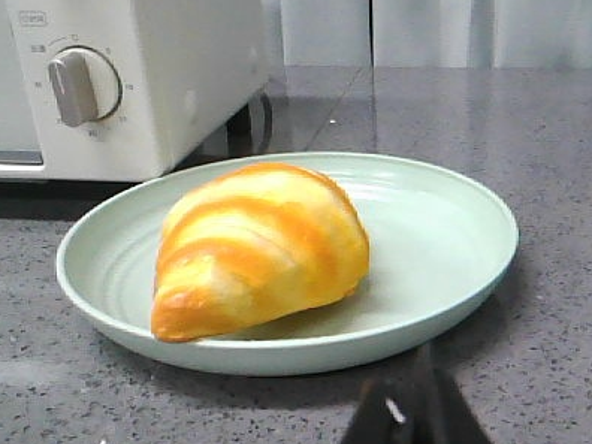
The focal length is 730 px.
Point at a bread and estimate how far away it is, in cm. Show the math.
Position in the image: (260, 251)
Opposite edges: (156, 274), (357, 214)
Span in pixels = sqrt((357 - 156)^2 + (274 - 214)^2) = 210 px
Real span: about 8.0 cm
Depth = focal length * real span / span in pixels = 730 * 8.0 / 210 = 27.8 cm
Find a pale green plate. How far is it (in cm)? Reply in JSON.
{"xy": [450, 241], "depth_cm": 36.1}
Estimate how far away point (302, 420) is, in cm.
25.2
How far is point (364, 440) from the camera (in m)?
0.092
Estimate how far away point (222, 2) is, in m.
0.458
